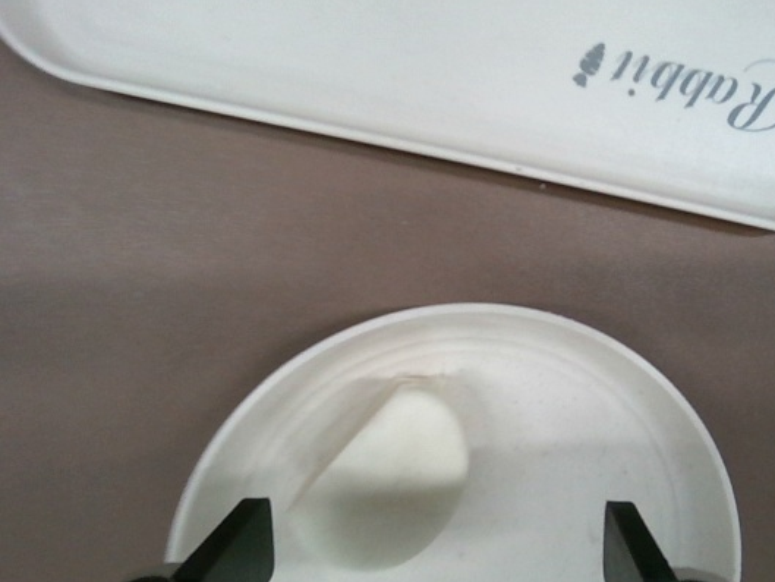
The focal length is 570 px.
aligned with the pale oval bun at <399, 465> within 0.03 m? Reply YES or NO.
YES
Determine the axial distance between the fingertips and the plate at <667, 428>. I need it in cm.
3.5 cm
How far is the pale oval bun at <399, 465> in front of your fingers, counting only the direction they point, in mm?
24 mm
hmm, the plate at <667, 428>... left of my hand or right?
right
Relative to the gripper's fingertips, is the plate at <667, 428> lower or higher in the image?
higher
